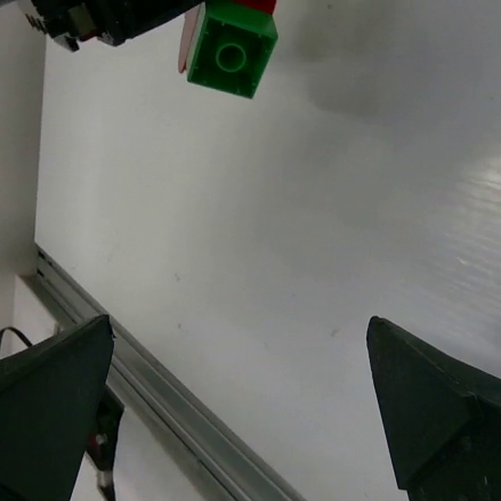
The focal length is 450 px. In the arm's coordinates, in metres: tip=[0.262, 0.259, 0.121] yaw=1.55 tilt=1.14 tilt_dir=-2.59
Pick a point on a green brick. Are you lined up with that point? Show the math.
Green brick: at (236, 34)
Where the gripper would land if lowered straight down: (408, 310)
Offset right in the image ≈ -0.030 m
Offset up in the image ≈ 0.119 m
Image right, in the arm's axes = (cos(yaw), sin(yaw)) = (cos(1.55), sin(1.55)) = (0.021, 1.000)
Image up, in the arm's axes = (-sin(yaw), cos(yaw)) = (-1.000, 0.021)
Move = offset right × image right + offset up × image up = -0.030 × (0.021, 1.000) + 0.119 × (-1.000, 0.021) = (-0.120, -0.028) m
New position = tip + move = (0.262, 0.259) + (-0.120, -0.028) = (0.142, 0.231) m
Distance to move = √((-0.120)² + (-0.028)²) = 0.123 m
Lined up (within 0.02 m)? 0.123 ≥ 0.02, so no
